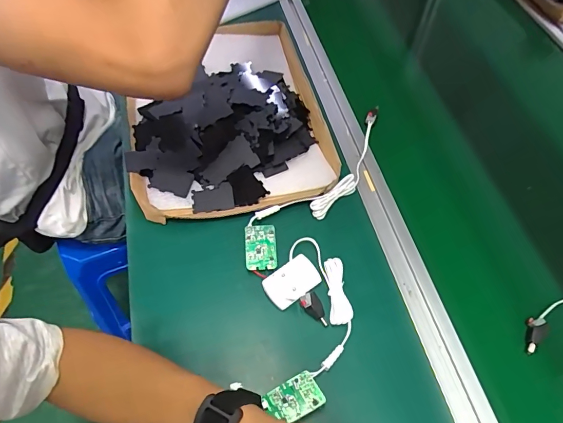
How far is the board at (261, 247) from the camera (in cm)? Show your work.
Endpoints: (261, 224), (261, 271)
True size ≈ 5.4 cm
Size in the image = 271 - 224 = 47 px
Focal length ≈ 400 px
Depth = focal length × true size / size in the image = 400 × 5.4 / 47 = 46.0 cm
